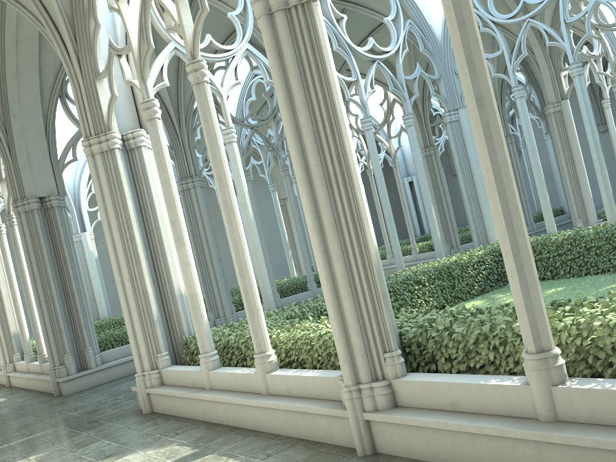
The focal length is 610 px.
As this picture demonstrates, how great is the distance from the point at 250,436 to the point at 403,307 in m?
5.06

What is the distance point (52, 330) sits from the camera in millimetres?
12311

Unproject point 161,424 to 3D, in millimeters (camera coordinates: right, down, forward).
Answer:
(-1903, 2511, 7835)

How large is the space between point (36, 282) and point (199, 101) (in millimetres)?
7583

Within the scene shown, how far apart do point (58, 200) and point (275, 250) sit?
1943 centimetres

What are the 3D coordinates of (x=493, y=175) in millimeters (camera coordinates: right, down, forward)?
(1209, -359, 4026)

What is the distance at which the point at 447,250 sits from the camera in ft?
67.2

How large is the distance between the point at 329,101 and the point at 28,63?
9.33 m

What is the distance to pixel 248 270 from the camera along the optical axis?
6.59 meters

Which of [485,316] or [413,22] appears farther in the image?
[413,22]

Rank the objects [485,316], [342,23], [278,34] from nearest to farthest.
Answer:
[485,316] < [278,34] < [342,23]

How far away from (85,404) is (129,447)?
4.02 meters

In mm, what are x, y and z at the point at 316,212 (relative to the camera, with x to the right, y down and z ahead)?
(75, -157, 5192)

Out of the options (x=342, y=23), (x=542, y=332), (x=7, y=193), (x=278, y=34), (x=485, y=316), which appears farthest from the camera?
(x=7, y=193)

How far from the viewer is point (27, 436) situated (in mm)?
9031

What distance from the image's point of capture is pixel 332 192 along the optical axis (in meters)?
5.18

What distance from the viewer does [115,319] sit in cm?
2079

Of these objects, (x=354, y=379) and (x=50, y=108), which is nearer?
(x=354, y=379)

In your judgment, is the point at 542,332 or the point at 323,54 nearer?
the point at 542,332

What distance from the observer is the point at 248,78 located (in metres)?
19.9

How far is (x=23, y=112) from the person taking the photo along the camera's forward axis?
1236 cm

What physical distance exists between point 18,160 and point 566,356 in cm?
1134

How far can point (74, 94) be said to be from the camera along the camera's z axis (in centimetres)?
883
